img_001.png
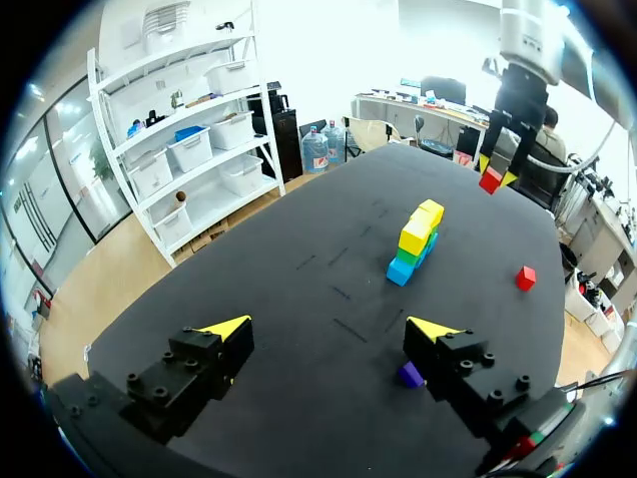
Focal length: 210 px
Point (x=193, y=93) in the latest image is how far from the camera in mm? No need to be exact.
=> 1167
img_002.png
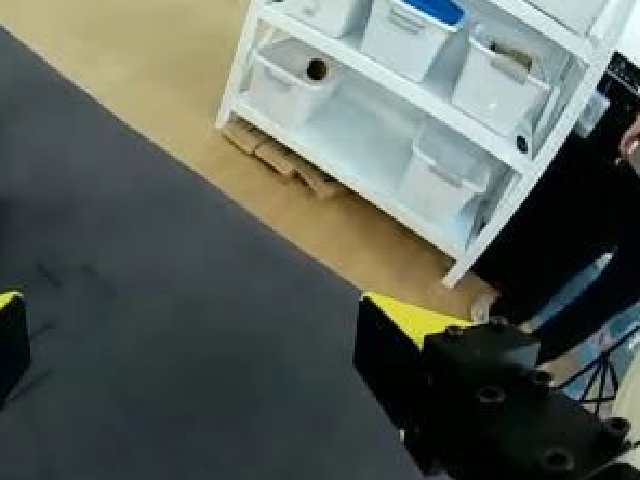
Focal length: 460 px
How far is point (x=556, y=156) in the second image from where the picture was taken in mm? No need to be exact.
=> 1429
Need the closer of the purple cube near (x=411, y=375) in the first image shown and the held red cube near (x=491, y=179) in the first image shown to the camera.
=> purple cube
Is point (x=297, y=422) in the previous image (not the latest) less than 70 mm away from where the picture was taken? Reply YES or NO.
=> NO.
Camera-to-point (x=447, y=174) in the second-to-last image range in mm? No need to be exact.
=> 529
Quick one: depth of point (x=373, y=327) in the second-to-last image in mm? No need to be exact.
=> 249
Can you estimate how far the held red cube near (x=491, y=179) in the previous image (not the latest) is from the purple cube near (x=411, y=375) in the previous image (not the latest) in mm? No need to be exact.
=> 292
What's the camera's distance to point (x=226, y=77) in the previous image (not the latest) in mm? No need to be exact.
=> 957
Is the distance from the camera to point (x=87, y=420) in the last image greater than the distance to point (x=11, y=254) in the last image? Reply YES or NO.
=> NO.
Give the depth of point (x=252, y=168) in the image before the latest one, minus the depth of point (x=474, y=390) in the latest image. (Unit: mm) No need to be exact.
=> 1445
